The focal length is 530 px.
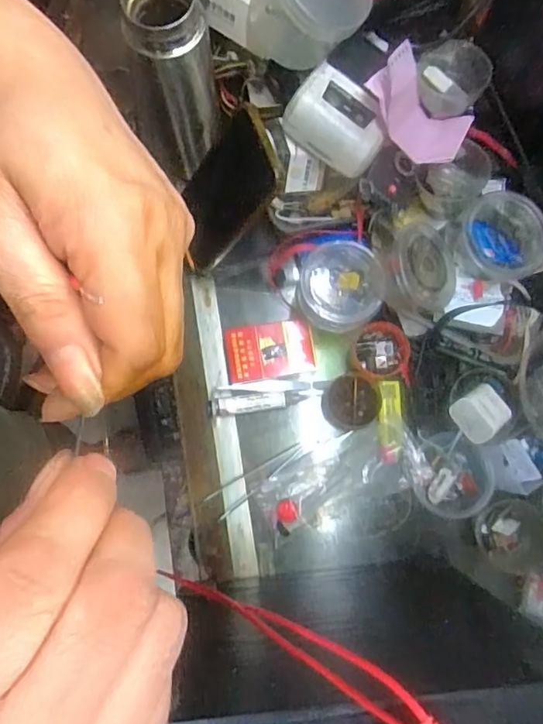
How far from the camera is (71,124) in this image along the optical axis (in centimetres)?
17.2

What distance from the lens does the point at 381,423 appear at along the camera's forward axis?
51.7 centimetres

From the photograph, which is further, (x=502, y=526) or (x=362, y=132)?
(x=502, y=526)

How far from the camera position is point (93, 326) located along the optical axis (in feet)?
0.570

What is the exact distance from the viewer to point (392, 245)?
47.9 cm

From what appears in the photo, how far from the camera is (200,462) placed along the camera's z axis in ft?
1.780

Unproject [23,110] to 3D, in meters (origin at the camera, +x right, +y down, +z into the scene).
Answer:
(-0.080, -0.081, 0.170)

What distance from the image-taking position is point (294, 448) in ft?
1.765

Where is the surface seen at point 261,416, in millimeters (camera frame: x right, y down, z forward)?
(-10, 56, 550)

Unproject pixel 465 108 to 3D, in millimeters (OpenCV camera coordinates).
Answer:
(183, -240, 493)

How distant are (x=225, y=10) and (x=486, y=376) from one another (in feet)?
1.400

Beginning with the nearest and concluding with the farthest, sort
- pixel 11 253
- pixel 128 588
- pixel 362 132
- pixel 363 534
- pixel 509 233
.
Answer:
1. pixel 128 588
2. pixel 11 253
3. pixel 362 132
4. pixel 509 233
5. pixel 363 534

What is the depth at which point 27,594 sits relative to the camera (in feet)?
0.435

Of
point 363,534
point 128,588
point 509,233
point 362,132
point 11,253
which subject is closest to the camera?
point 128,588

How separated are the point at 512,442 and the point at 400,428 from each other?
0.104m

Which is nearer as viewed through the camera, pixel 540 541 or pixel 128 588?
pixel 128 588

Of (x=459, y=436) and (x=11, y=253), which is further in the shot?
(x=459, y=436)

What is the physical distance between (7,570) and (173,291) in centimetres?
10.1

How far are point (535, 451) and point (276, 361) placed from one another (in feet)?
0.839

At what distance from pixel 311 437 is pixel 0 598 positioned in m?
0.422

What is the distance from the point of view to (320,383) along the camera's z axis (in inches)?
21.28

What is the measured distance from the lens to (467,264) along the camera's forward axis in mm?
499

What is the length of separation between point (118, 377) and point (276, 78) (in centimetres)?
44.7
